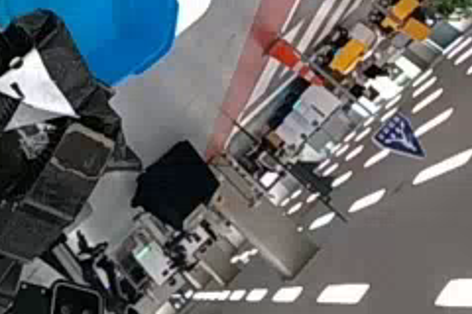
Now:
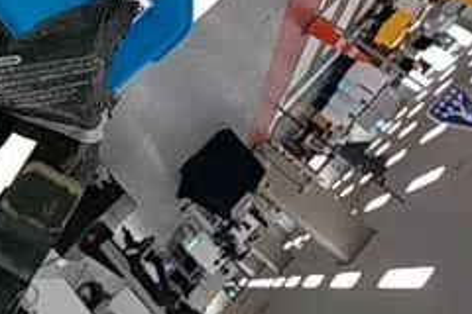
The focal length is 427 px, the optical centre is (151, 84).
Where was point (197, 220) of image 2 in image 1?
[149, 230]
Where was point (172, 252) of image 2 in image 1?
[121, 260]
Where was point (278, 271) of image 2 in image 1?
[223, 284]
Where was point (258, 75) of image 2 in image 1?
[219, 91]
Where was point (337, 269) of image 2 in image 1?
[280, 284]
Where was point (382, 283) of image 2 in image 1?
[321, 298]
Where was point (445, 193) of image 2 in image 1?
[384, 214]
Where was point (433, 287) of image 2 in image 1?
[368, 302]
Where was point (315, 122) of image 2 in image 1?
[269, 140]
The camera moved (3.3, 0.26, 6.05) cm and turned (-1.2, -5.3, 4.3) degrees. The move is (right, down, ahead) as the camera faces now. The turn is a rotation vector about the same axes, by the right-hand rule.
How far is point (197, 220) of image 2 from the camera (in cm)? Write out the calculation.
Match in image 1: (149, 230)
Lens distortion: small
Without the rotation = (149, 230) rotated by (1.2, 5.3, -4.3) degrees = (199, 219)
Shift in x = 199 - 197 = 2 px, too small to triangulate
Estimated depth ≈ 694.2 cm
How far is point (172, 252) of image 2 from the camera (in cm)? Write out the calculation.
Match in image 1: (121, 260)
Lens distortion: small
Without the rotation = (121, 260) rotated by (1.2, 5.3, -4.3) degrees = (173, 250)
Shift in y = 250 - 252 = -2 px, too small to triangulate
Estimated depth ≈ 743.4 cm
